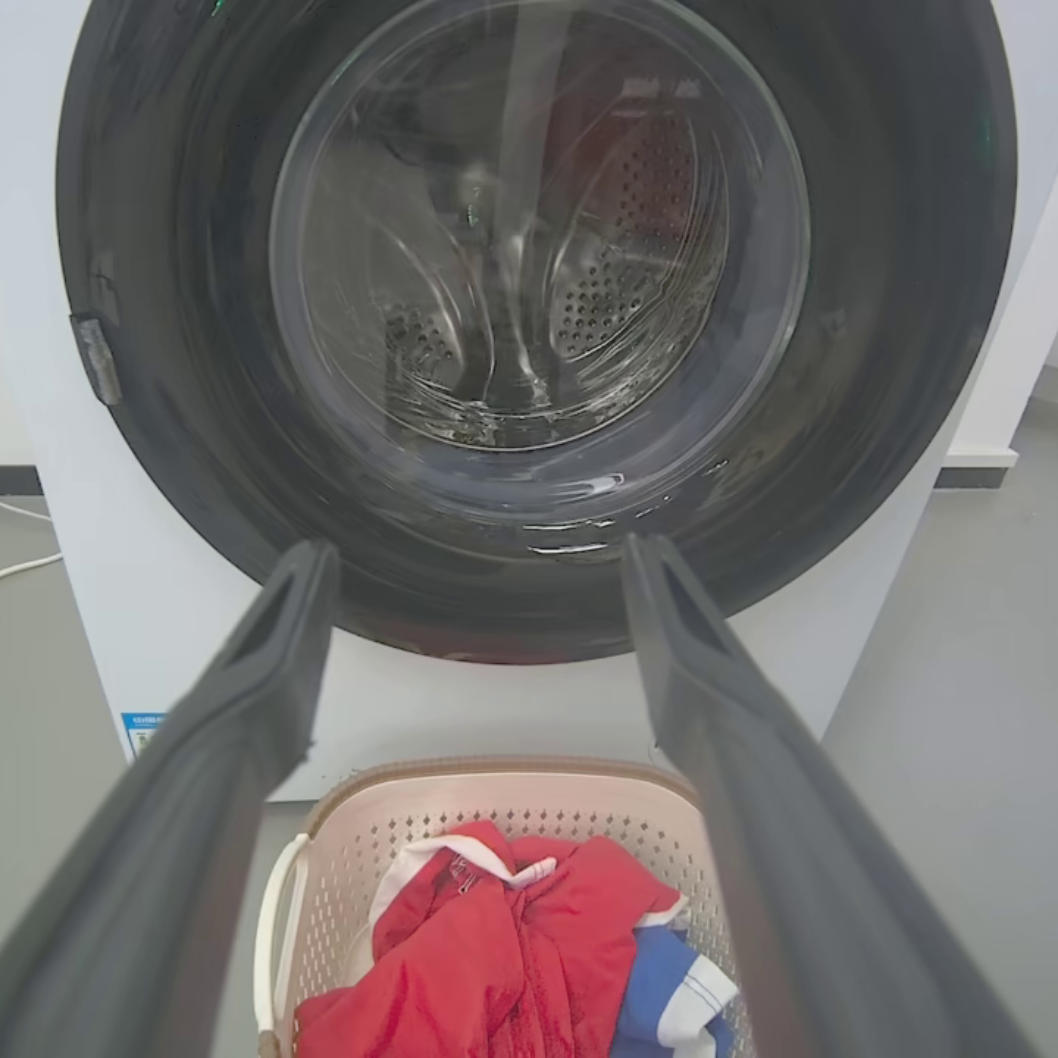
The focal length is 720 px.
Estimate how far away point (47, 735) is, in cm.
71.3
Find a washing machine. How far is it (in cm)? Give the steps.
Position in the image: (495, 284)
Edge pixels: (19, 399), (958, 399)
Apparent span = 958 - 19 = 939 px
Actual span: about 54.2 cm
Depth = focal length * actual span / apparent span = 720 * 54.2 / 939 = 41.6 cm
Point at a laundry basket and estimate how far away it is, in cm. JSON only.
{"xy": [541, 795], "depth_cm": 54.3}
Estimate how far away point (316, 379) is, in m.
0.446
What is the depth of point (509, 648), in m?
0.493
